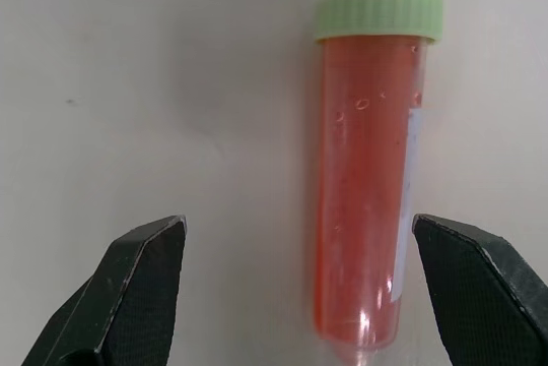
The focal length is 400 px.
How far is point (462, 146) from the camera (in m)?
0.128
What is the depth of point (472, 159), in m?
0.129
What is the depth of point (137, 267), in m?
0.071
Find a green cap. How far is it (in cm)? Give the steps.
Position in the image: (368, 9)
Opposite edges: (318, 11), (442, 12)
Apparent size = sqrt((442 - 318)**2 + (12 - 11)**2) = 124 px
Physical size ~ 3.3 cm
Distance = focal length * physical size / apparent size = 400 * 3.3 / 124 = 10.6 cm
